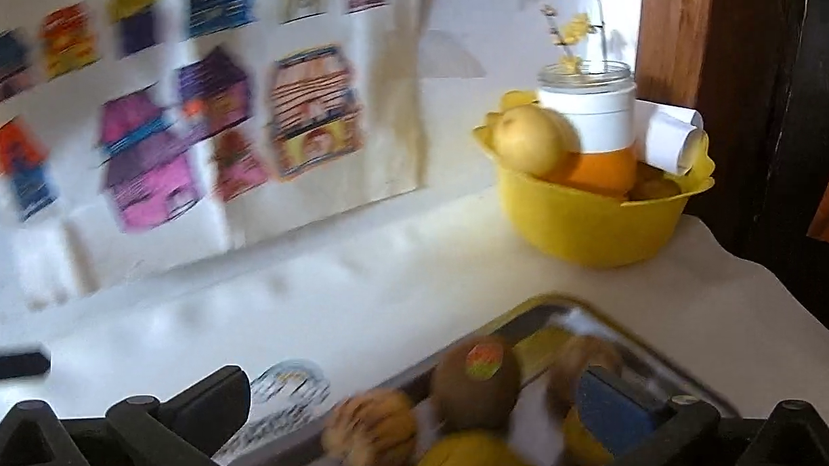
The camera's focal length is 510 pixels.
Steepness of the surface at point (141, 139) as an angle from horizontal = 89°
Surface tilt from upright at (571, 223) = 20°
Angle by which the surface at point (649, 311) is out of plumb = 90°
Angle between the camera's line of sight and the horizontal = 36°
